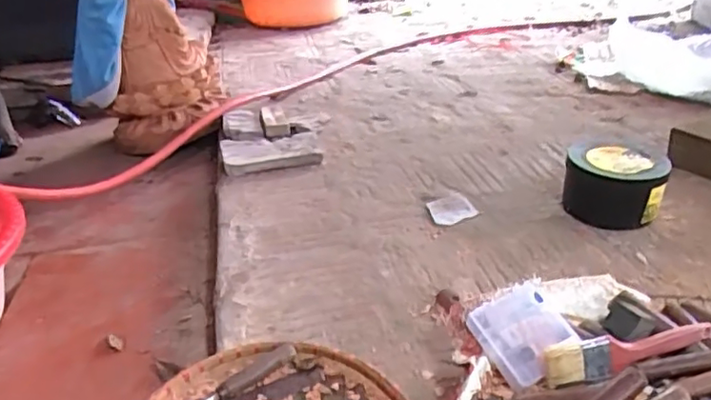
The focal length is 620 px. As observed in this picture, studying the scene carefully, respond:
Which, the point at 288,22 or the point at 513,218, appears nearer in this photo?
the point at 513,218

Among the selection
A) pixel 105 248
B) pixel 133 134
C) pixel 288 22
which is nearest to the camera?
pixel 105 248

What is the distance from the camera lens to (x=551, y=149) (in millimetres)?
1180

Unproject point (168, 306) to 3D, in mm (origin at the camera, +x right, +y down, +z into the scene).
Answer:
(-274, 155, 898)

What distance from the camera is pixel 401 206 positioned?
102.5cm

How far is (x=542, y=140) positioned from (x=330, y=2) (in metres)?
1.308

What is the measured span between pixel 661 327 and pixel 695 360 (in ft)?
0.165

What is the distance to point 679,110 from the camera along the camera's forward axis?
1306 mm

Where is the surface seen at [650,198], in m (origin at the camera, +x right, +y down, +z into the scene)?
(0.425, -0.002, 0.917)

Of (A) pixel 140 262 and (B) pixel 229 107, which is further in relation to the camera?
(B) pixel 229 107

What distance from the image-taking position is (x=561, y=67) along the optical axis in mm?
1619

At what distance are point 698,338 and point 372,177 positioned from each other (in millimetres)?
616

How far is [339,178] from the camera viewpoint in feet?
3.753

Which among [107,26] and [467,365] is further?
[107,26]

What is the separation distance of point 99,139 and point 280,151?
25.24 inches

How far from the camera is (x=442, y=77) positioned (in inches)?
62.99

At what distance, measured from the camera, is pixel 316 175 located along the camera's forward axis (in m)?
1.181

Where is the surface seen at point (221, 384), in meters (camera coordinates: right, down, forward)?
(-0.146, 0.201, 0.674)

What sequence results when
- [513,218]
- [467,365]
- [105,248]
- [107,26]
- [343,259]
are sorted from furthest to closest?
1. [107,26]
2. [105,248]
3. [513,218]
4. [343,259]
5. [467,365]

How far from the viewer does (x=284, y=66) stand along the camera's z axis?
1.876 metres

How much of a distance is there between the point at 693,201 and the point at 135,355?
2.815 ft

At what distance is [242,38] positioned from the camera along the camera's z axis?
2217mm

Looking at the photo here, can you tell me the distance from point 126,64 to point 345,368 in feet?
3.399
